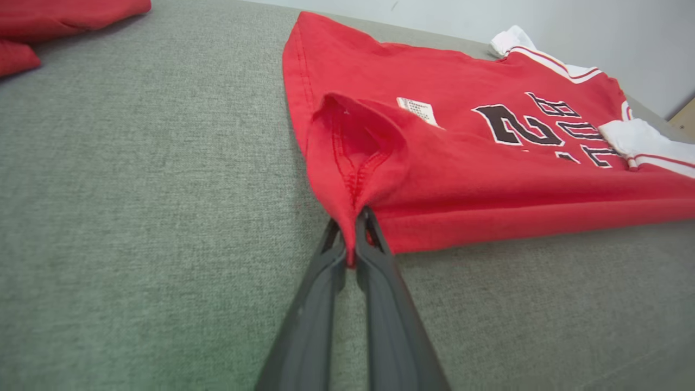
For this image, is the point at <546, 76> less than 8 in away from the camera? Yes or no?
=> no
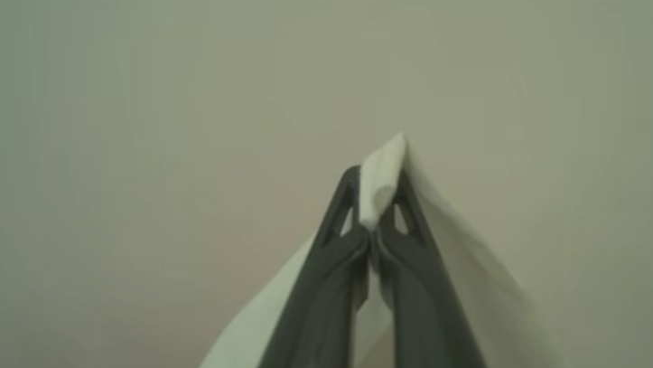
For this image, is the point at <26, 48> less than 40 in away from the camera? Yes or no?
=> yes
